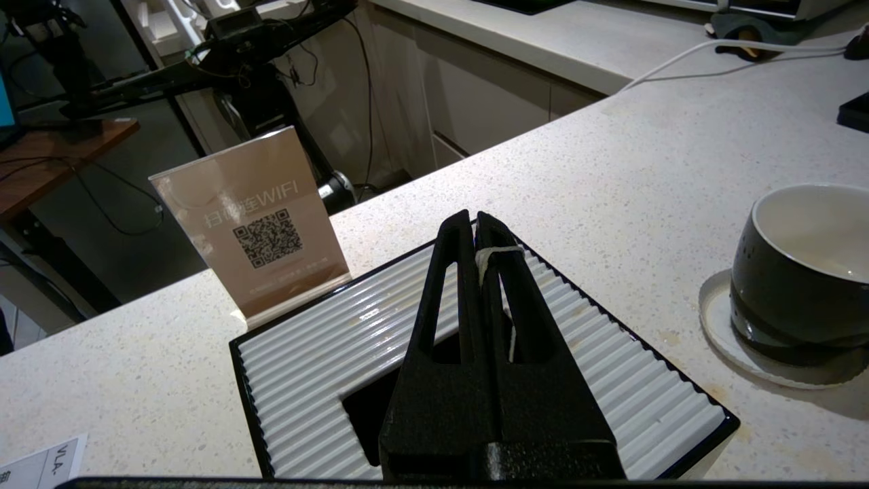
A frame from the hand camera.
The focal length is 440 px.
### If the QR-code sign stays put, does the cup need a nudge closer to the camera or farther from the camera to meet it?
farther

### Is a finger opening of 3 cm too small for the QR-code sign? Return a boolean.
True

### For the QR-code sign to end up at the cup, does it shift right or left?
right

